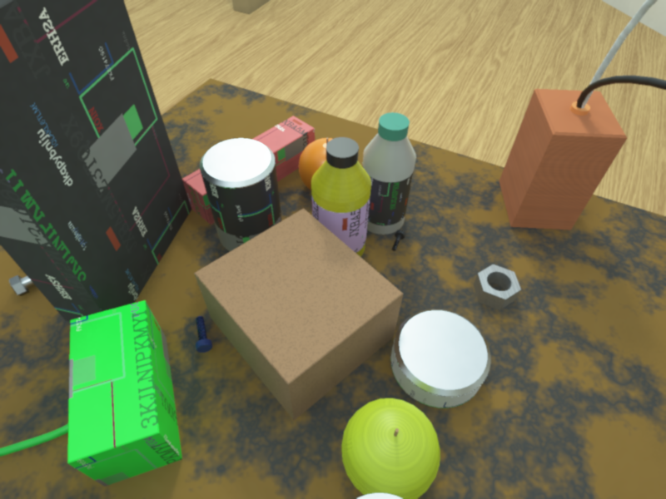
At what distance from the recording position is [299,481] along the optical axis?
36.0 cm

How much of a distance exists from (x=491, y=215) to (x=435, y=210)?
0.068 metres

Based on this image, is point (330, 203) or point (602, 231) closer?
point (330, 203)

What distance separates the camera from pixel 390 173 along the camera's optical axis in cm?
45.9

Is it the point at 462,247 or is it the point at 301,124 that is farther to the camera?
the point at 301,124

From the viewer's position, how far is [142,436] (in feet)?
1.036

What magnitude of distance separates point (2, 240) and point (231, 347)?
207mm

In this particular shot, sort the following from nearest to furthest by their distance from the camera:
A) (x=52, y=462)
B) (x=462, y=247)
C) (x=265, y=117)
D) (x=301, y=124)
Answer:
(x=52, y=462)
(x=462, y=247)
(x=301, y=124)
(x=265, y=117)

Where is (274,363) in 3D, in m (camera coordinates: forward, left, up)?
(0.342, 0.044, -0.086)

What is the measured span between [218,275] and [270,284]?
4.7 centimetres

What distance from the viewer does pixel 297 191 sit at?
576 millimetres

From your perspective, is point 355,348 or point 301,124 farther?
point 301,124

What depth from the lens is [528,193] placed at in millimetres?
496

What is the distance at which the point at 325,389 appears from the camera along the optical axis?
0.398 metres

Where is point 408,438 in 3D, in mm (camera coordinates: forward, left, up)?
(317, -53, -133)

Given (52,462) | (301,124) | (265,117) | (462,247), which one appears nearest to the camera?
(52,462)

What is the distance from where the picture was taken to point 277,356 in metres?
0.345

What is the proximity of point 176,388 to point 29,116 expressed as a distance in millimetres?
247

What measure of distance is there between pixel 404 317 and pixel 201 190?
0.261 meters

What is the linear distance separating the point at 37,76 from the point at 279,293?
0.230 meters

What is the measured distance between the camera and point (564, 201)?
0.502m

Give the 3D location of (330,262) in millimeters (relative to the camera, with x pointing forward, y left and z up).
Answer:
(404, 2, -12)

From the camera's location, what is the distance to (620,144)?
1.443 ft
